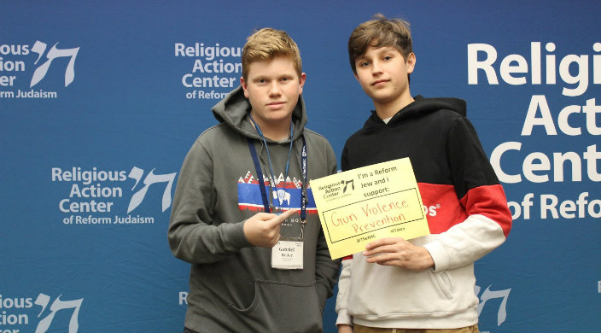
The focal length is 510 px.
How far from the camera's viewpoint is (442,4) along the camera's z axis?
2.62m

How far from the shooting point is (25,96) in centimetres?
251

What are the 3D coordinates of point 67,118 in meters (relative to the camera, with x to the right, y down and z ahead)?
(-1.14, -0.24, 2.51)

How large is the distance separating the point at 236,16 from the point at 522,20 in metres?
1.47

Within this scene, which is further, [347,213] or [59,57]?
[59,57]

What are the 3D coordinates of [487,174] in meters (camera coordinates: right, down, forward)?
(0.60, 0.03, 1.65)

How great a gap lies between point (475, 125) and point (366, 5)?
32.5 inches

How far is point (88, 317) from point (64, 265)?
11.1 inches

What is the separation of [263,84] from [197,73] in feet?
2.92

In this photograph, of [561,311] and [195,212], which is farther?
[561,311]

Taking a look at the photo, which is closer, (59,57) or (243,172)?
(243,172)

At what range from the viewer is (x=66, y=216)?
2.51 metres

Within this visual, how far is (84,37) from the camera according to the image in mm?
2518

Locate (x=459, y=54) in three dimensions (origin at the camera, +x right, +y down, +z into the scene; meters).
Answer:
(0.82, -0.57, 2.62)

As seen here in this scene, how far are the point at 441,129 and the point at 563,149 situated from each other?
1.27 m

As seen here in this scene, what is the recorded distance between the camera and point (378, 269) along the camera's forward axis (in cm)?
175

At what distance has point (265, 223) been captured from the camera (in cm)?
151

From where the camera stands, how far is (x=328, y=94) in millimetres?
2590

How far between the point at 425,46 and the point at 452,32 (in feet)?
0.52

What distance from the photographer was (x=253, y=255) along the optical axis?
1733mm

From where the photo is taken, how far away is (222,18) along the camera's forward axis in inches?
101
